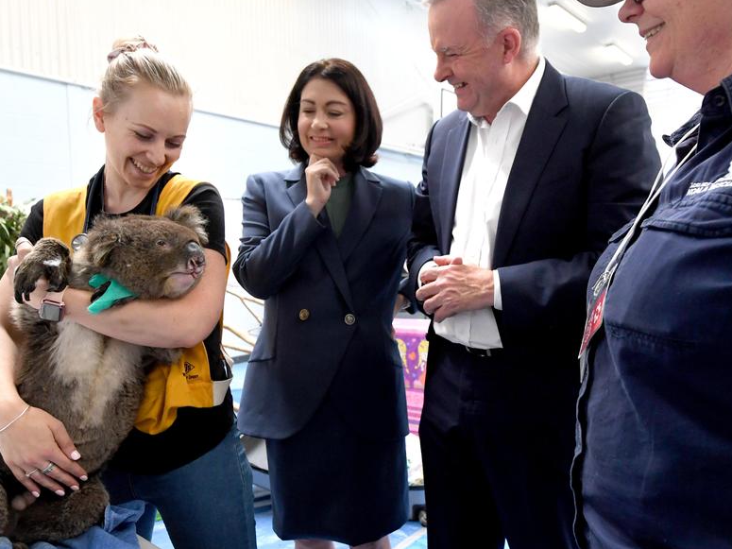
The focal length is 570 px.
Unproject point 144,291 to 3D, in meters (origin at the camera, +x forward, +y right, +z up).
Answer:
(1.28, -0.48, -0.04)

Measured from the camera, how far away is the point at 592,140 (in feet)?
4.48

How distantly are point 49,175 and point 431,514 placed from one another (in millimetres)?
5050

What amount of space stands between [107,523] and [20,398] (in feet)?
1.01

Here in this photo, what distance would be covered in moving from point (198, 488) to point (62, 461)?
11.3 inches

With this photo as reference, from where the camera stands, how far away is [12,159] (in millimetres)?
5128

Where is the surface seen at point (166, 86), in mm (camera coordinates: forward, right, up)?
(1319, -437, 414)

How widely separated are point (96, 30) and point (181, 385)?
5.35 metres

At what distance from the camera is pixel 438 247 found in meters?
1.70

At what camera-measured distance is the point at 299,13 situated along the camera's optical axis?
7536 mm

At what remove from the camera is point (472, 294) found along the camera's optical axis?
53.8 inches

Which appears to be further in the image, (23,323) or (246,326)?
(246,326)

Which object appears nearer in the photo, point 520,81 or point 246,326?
point 520,81

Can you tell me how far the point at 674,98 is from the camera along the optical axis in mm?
7802

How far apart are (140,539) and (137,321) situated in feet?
1.48

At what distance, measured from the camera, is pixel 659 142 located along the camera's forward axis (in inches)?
291

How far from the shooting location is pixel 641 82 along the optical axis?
12.1 meters

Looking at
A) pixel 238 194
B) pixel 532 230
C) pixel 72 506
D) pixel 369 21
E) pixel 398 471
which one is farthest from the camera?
pixel 369 21

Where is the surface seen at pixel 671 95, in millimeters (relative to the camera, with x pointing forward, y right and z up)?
(8501, 4633, 2709)

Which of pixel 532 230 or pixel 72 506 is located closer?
pixel 72 506

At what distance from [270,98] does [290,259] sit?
6000mm

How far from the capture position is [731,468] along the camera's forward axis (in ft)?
2.07

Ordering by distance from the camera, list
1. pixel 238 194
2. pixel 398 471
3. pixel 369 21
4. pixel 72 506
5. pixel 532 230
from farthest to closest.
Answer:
pixel 369 21, pixel 238 194, pixel 398 471, pixel 532 230, pixel 72 506
